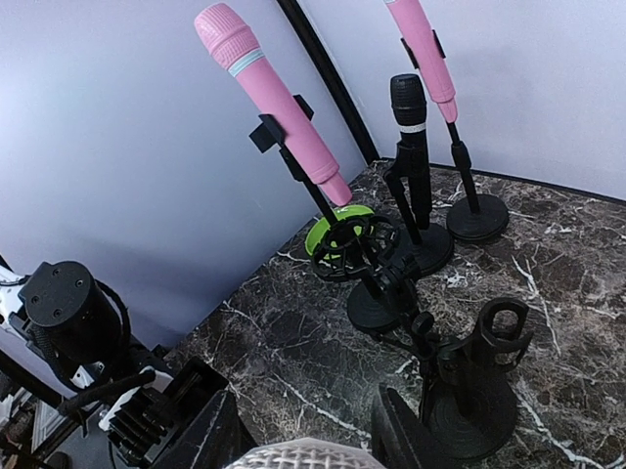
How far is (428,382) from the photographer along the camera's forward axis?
34.1 centimetres

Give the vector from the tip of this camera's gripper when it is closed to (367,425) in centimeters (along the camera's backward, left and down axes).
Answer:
(-26.6, -7.7, 18.0)

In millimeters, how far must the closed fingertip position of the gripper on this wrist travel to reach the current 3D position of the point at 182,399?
155

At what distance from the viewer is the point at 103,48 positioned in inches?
19.37

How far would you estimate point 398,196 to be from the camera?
46.4 cm

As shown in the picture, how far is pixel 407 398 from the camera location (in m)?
0.361

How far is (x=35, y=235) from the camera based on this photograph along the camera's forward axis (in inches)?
20.11

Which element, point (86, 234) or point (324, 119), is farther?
point (324, 119)

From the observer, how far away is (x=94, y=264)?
59.1 centimetres

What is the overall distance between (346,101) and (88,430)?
1020 millimetres

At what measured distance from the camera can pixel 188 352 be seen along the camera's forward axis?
0.638 metres

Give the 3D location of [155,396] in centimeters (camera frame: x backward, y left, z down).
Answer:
(-14.8, 7.7, 8.3)

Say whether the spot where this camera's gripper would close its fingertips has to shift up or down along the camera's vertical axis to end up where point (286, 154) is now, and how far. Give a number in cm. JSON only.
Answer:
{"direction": "up", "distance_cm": 13.6}

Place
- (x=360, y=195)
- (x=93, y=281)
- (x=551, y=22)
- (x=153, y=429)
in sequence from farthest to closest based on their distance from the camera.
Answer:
(x=360, y=195) > (x=551, y=22) > (x=93, y=281) > (x=153, y=429)

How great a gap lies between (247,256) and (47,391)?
595 millimetres

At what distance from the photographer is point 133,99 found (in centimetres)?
55.6

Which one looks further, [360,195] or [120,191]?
[360,195]

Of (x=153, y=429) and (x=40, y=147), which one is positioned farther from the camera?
(x=40, y=147)

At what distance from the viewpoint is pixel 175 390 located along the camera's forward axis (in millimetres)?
206

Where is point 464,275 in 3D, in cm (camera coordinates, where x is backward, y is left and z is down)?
(-45.0, -23.4, 5.8)

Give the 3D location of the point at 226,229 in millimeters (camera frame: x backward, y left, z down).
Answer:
(-730, 172, -14)

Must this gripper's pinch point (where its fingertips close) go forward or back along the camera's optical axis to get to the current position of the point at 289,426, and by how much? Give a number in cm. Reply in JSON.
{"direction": "back", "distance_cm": 2.1}

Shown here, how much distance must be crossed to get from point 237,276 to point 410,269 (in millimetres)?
566

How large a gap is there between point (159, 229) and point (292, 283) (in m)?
0.296

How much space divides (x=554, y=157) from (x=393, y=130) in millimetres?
389

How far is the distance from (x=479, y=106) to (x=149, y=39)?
25.08 inches

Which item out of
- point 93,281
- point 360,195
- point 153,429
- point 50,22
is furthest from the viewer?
point 360,195
